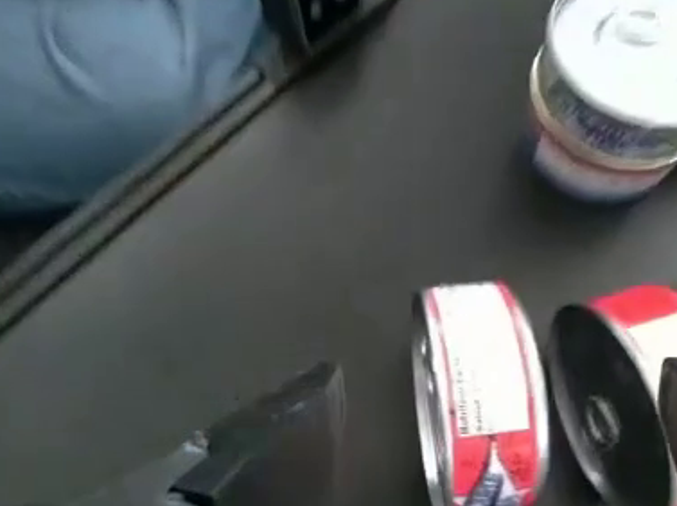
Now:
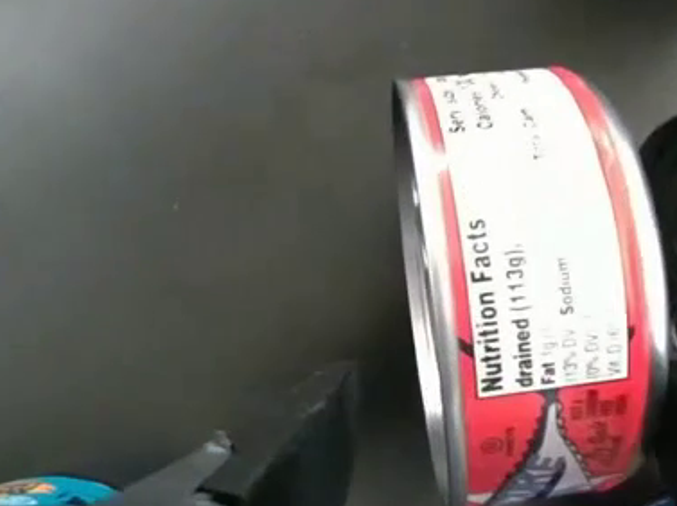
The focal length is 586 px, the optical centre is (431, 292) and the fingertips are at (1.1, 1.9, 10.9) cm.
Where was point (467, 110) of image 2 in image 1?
[452, 303]
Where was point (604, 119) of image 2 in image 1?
[515, 307]
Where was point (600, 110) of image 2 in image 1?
[513, 303]
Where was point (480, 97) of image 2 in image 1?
[458, 297]
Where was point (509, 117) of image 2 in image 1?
[471, 306]
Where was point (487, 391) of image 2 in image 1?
[462, 433]
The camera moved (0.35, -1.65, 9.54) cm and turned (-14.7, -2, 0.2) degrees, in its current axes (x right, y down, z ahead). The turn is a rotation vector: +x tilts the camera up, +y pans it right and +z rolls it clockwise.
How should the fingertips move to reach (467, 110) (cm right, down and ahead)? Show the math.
Match in image 1: (452, 303)
Lens distortion: small
Without the rotation = (452, 303) rotated by (14.7, 2, -0.2) degrees = (473, 150)
Shift in y = 150 - 110 = 40 px
Pixels from centre = 150 - 292 = -142 px
Depth = (focal length × move down - pixels from centre × move ahead) / shift = (586 × (-1.65) - (-142) × 9.54) / 40 = (-966.9 - (-1354.68)) / 40 = 387.78 / 40 = 9.7 cm
Right of the camera = (x - centre x) × depth / focal length = (467 - 431) × 9.7 / 586 = 0.6 cm
Down from the camera = (y - centre y) × depth / focal length = (110 - 292) × 9.7 / 586 = -3.0 cm
Offset = (right, down, depth) - fingertips = (0.6, -3.0, 9.7) - (1.1, 1.9, 10.9) = (-0.5, -4.9, -1.2) cm
Would the fingertips close on that exact spot? no
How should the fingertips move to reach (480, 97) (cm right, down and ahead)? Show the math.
Match in image 1: (458, 297)
Lens distortion: small
Without the rotation = (458, 297) rotated by (14.7, 2, -0.2) degrees = (480, 143)
Shift in y = 143 - 97 = 46 px
Pixels from centre = 143 - 292 = -149 px
Depth = (focal length × move down - pixels from centre × move ahead) / shift = (586 × (-1.65) - (-149) × 9.54) / 46 = (-966.9 - (-1421.46)) / 46 = 454.56 / 46 = 9.9 cm
Right of the camera = (x - centre x) × depth / focal length = (480 - 431) × 9.9 / 586 = 0.8 cm
Down from the camera = (y - centre y) × depth / focal length = (97 - 292) × 9.9 / 586 = -3.3 cm
Offset = (right, down, depth) - fingertips = (0.8, -3.3, 9.9) - (1.1, 1.9, 10.9) = (-0.3, -5.2, -1.0) cm
Would the fingertips close on that exact spot? no
